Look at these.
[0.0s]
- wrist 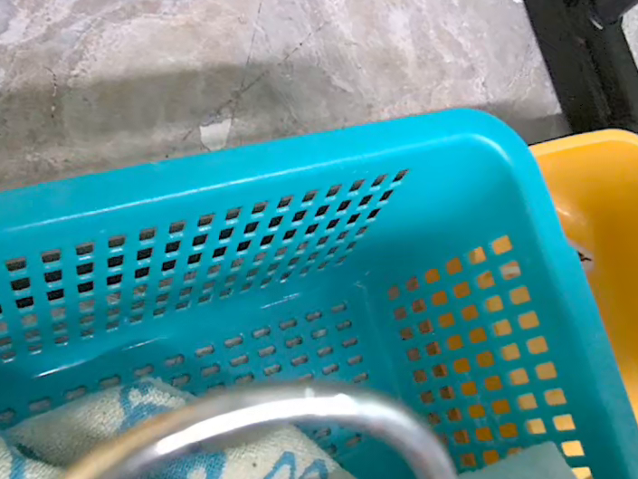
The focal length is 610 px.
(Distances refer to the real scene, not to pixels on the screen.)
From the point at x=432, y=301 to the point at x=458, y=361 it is 0.029 metres.
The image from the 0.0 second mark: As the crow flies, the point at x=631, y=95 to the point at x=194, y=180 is 0.317 metres.
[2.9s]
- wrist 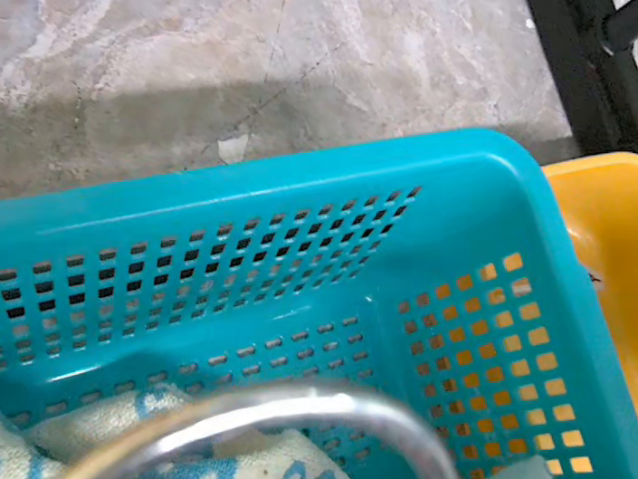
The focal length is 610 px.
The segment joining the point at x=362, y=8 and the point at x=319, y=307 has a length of 0.182 metres.
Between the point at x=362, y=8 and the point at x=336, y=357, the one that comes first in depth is the point at x=336, y=357.
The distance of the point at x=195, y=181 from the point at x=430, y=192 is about 0.104 metres.
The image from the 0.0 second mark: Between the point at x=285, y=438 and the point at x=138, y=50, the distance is 0.194 metres.
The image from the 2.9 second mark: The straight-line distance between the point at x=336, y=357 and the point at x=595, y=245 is 0.196 metres.
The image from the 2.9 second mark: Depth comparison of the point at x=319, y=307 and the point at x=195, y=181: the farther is the point at x=319, y=307.
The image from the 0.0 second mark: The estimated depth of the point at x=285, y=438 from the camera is 0.257 metres.
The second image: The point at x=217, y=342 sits 0.288 metres from the camera.
